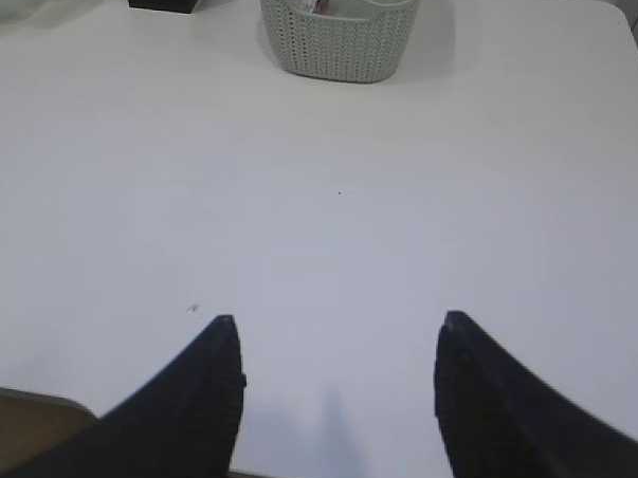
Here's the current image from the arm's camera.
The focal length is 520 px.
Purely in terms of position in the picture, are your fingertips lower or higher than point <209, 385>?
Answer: higher
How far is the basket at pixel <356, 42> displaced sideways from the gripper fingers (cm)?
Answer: right 2.6
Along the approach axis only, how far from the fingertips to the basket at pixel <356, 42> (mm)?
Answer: 400
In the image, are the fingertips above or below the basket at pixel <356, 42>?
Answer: below
